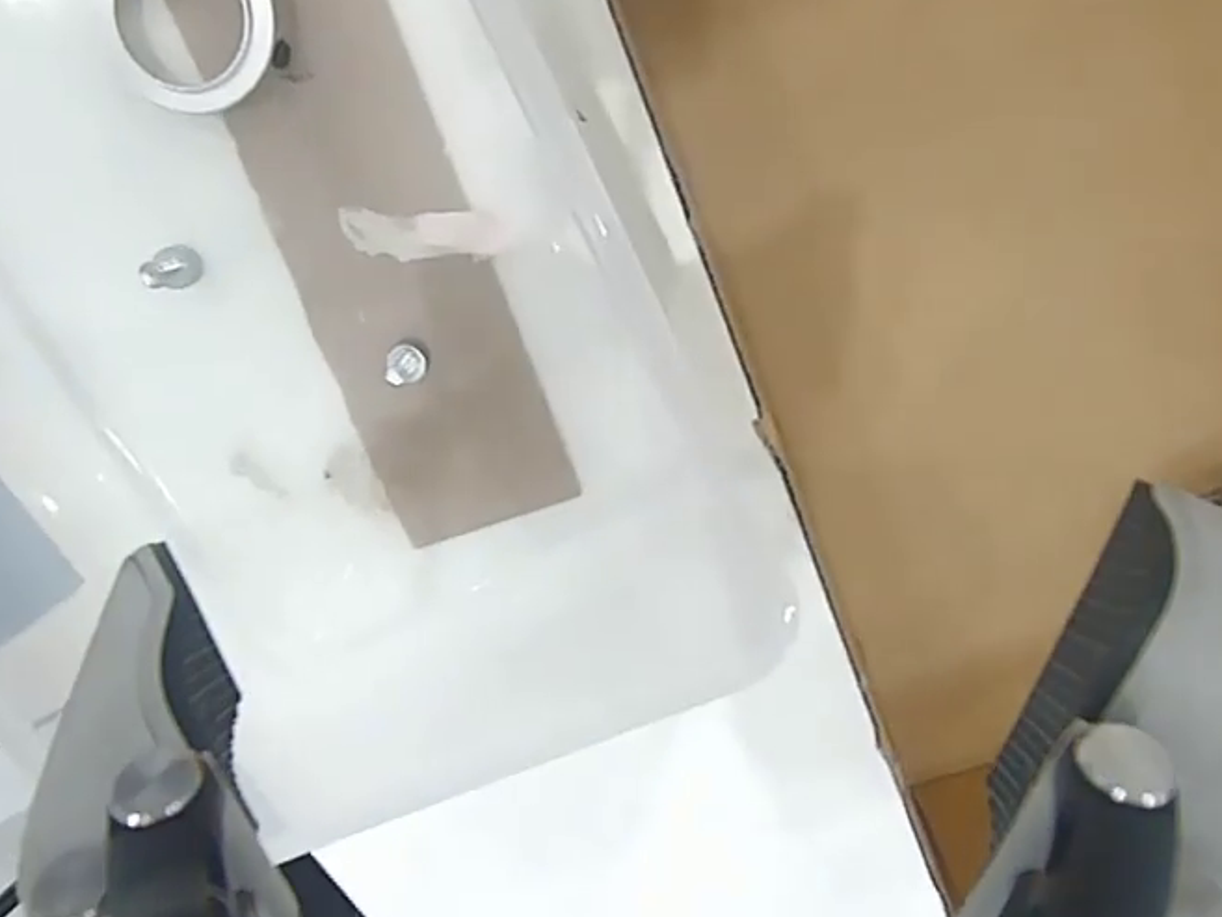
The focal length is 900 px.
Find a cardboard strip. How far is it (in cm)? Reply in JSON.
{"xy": [467, 451], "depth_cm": 29.1}
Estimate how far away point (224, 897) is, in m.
0.076
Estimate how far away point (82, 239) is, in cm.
26.4
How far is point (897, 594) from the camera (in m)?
0.308
